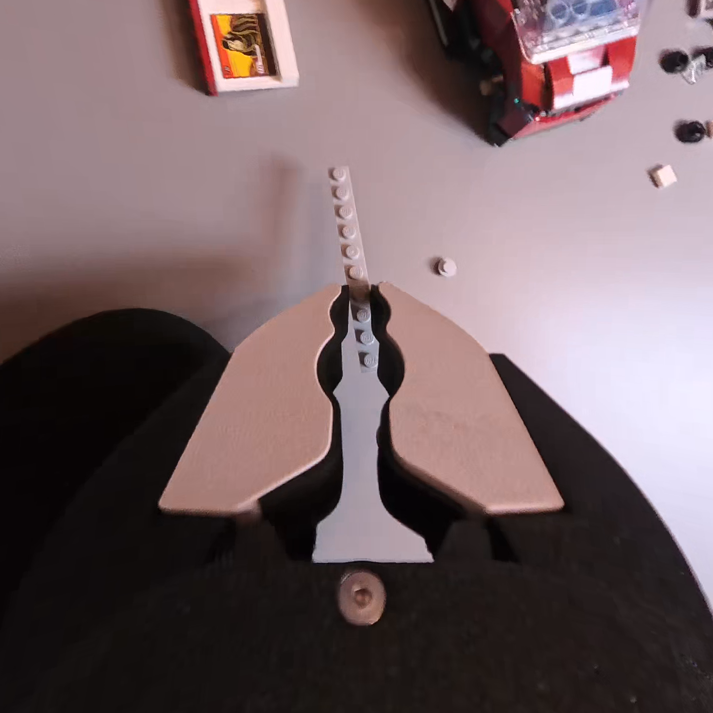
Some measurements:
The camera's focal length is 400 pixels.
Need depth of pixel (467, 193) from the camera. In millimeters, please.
173 millimeters
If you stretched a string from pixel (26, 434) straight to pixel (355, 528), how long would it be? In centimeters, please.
13.0 centimeters
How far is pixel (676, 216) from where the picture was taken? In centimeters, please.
18.6 centimeters
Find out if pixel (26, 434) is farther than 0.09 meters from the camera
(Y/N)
Y
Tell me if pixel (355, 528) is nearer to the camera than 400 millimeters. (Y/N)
Y
